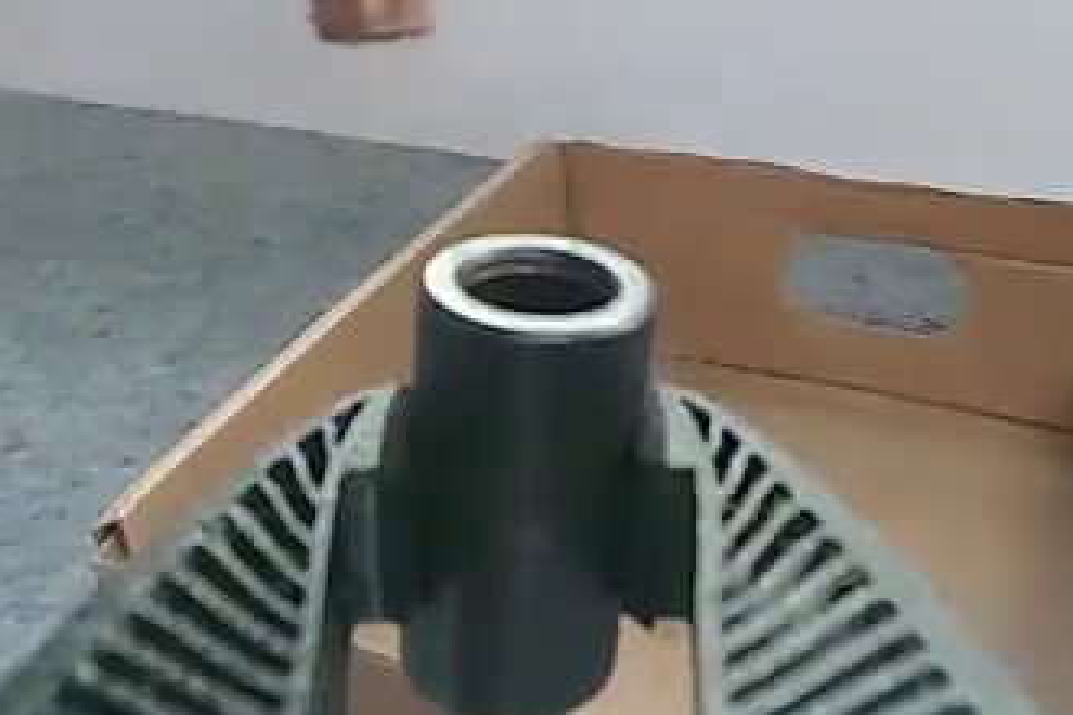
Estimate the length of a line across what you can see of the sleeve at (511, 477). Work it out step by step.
Physical size ≈ 2.1 cm
Edge pixels: (385, 477), (655, 477)
Size in pixels = 655 - 385 = 270 px
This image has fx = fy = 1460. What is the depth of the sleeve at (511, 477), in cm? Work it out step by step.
Depth = focal length · physical size / size in pixels = 1460 · 2.1 / 270 = 11.4 cm
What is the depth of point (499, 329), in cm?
10.9
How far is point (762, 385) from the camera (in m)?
0.409
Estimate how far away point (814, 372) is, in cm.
40.9
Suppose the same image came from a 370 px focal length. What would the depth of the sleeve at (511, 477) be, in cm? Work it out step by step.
Depth = focal length · physical size / size in pixels = 370 · 2.1 / 270 = 2.9 cm
